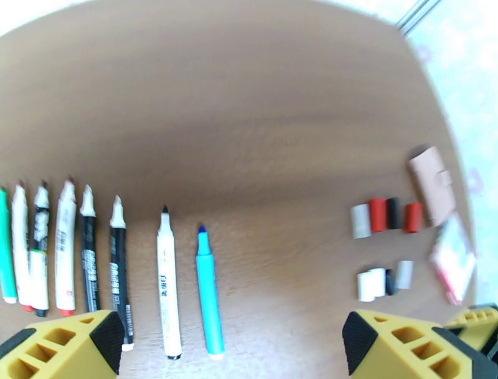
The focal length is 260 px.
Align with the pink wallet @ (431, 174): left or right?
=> right
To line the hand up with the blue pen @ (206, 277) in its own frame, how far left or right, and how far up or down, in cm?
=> left by 2.8 cm; down by 7.7 cm
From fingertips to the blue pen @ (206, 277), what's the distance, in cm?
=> about 13.3 cm
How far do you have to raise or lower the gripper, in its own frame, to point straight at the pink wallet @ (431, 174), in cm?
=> down by 2.4 cm
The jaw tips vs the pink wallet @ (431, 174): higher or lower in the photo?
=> lower
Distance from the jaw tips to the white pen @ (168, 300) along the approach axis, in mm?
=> about 84 mm
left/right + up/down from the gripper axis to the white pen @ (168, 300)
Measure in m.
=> left by 0.059 m; down by 0.087 m
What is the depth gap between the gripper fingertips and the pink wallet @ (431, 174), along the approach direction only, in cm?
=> about 22.4 cm
